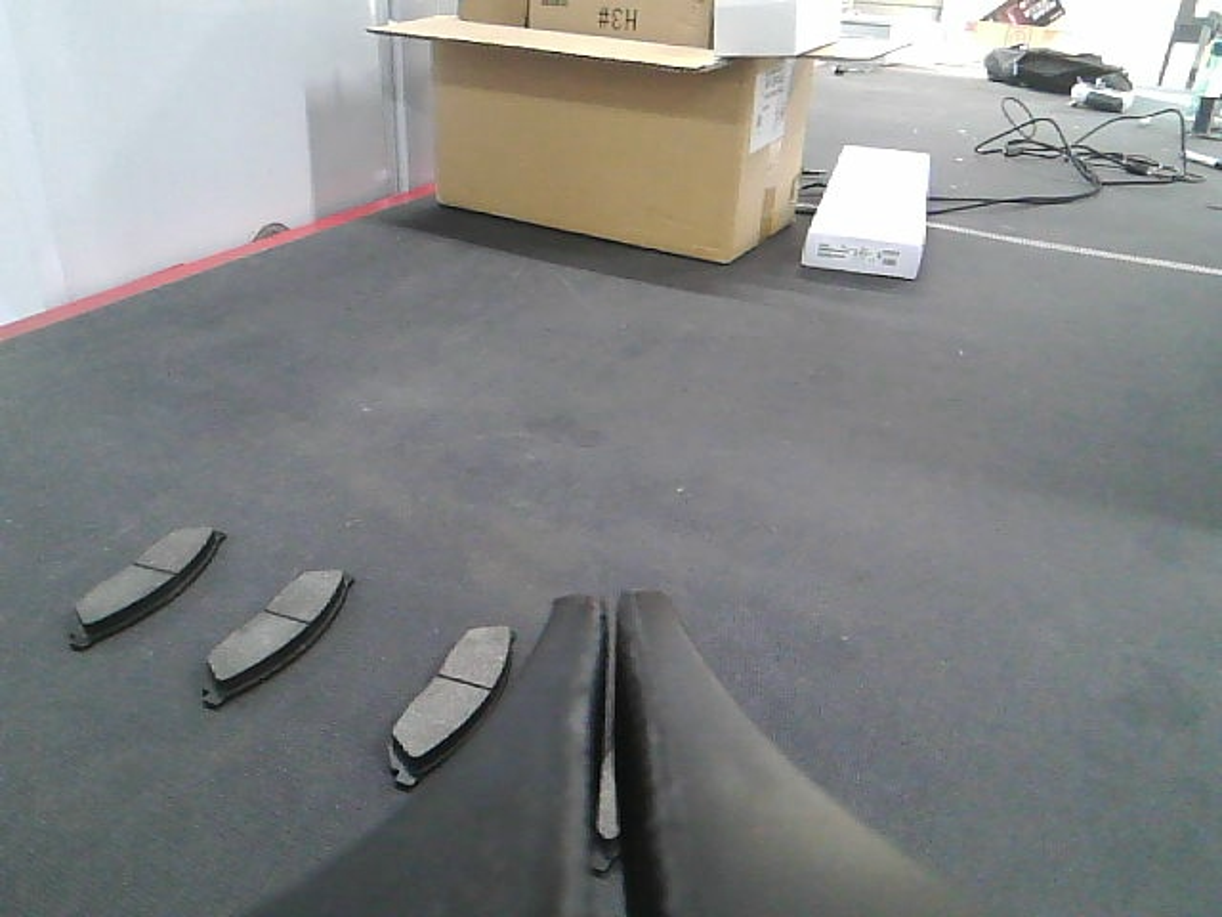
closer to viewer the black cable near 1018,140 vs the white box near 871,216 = white box
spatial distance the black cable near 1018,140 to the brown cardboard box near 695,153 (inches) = 46.2
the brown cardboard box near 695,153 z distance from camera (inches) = 44.7
